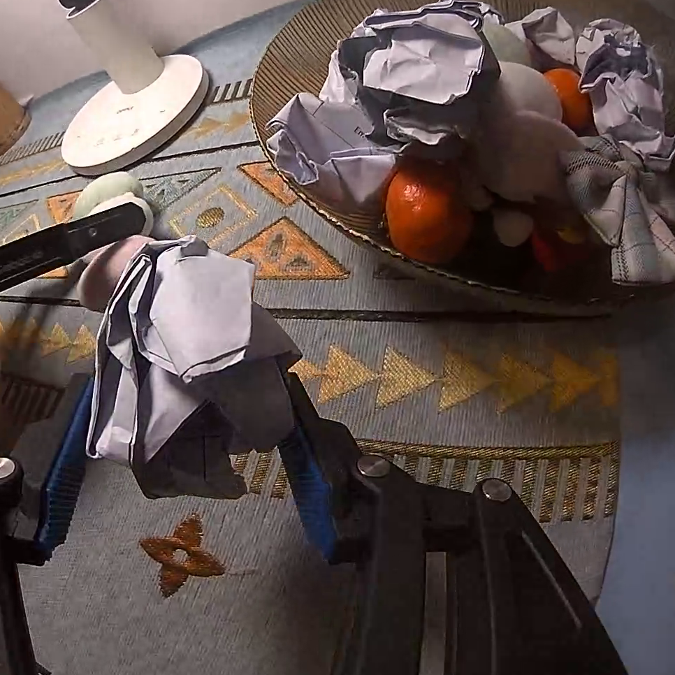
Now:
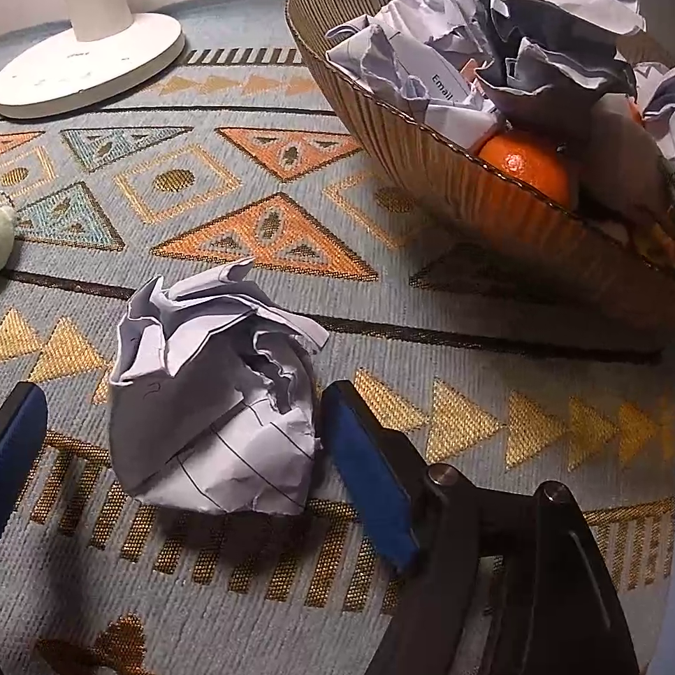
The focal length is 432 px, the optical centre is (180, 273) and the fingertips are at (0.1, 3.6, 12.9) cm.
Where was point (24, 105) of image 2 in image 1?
[93, 165]
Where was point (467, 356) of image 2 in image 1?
[413, 328]
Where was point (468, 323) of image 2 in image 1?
[417, 302]
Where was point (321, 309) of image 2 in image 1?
[308, 304]
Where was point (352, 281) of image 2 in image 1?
[331, 281]
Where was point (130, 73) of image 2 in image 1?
[169, 125]
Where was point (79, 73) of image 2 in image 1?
[129, 129]
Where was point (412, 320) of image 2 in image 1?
[372, 305]
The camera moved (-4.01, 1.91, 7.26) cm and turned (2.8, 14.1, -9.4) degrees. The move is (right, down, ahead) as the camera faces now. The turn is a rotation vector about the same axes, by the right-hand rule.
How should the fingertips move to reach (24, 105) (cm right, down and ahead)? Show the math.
In image 1: (93, 165)
Lens distortion: too large to triangulate
Depth ≈ 25.9 cm
Right of the camera ≈ -10.4 cm
Down from the camera ≈ -11.2 cm
From the fingertips = (right, down, depth) - fingertips = (-10.4, -11.2, 25.9) - (0.1, 3.6, 12.9) = (-10.5, -14.8, 13.0) cm
Would closing now pinch that exact spot? no
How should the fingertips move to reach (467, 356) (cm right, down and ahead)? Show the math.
In image 1: (413, 328)
Lens distortion: too large to triangulate
Depth ≈ 11.6 cm
Right of the camera ≈ 9.3 cm
Down from the camera ≈ 2.7 cm
From the fingertips = (right, down, depth) - fingertips = (9.3, 2.7, 11.6) - (0.1, 3.6, 12.9) = (9.2, -0.9, -1.3) cm
Would closing now pinch that exact spot? no
